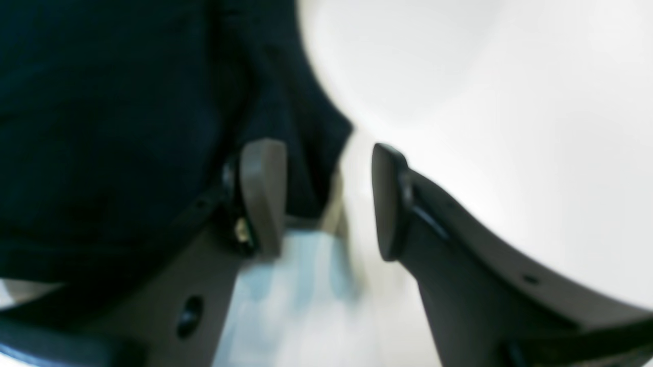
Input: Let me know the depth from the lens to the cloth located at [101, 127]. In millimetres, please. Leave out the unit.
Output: 142
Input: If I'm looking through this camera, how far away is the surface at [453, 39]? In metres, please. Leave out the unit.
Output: 0.152
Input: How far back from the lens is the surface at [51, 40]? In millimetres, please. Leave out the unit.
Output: 140
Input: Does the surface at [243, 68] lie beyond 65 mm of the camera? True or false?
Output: True
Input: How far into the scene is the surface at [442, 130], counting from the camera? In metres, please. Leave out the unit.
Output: 0.154
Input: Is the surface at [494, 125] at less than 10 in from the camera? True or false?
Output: True
